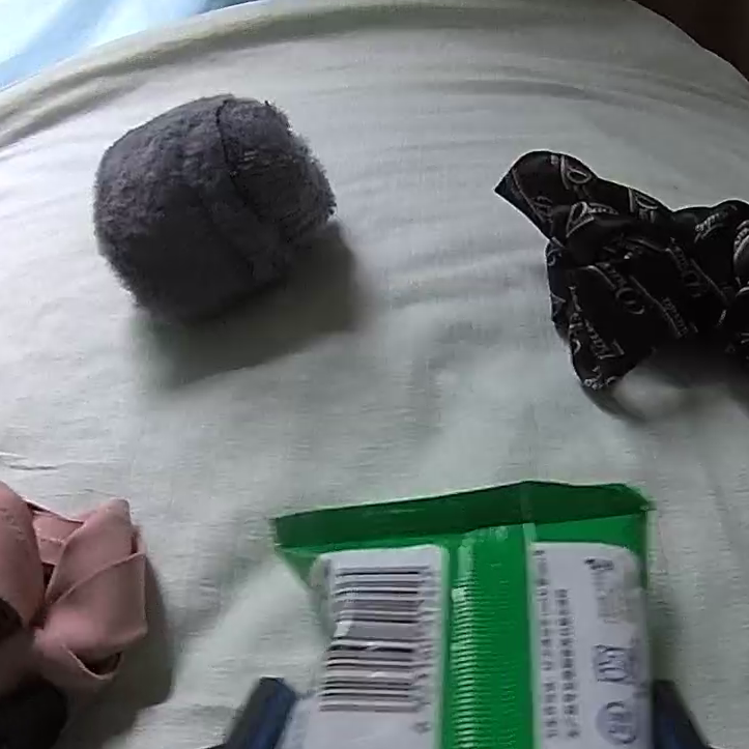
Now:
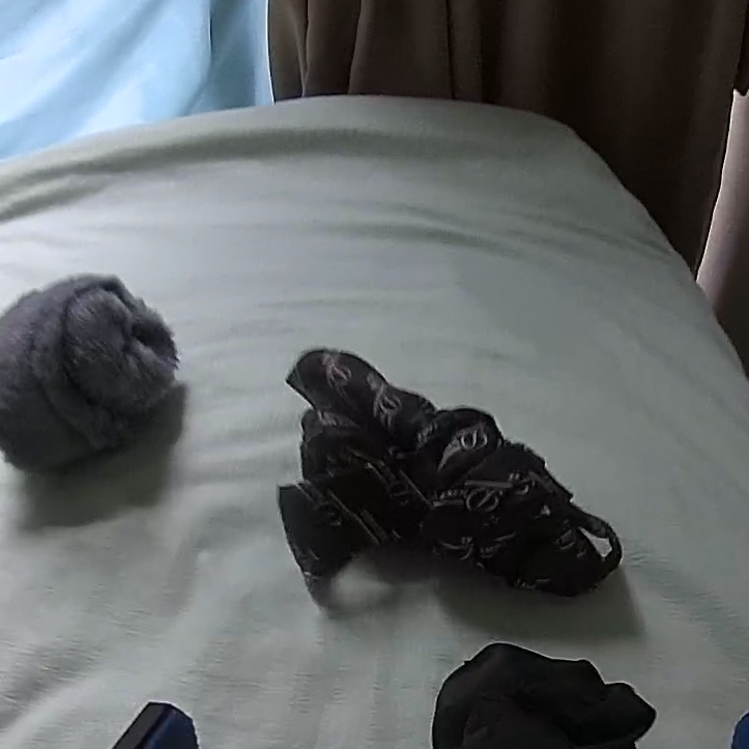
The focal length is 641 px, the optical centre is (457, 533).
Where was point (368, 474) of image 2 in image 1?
[667, 259]
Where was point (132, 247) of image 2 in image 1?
hidden
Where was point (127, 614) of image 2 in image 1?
[363, 452]
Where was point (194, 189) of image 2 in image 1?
[251, 69]
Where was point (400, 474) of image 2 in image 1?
[692, 263]
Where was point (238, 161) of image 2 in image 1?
[293, 41]
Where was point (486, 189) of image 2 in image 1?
[574, 50]
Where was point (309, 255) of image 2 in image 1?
[419, 107]
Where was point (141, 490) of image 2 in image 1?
[330, 319]
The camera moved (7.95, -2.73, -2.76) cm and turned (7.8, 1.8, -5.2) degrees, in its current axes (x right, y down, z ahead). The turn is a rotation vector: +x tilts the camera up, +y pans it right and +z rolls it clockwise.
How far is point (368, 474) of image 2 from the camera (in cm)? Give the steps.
Match in image 1: (667, 259)
Lens distortion: too large to triangulate
Depth ≈ 18.5 cm
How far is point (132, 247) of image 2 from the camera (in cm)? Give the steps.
Match in image 1: hidden, so can't triangulate
Depth ≈ 38.1 cm
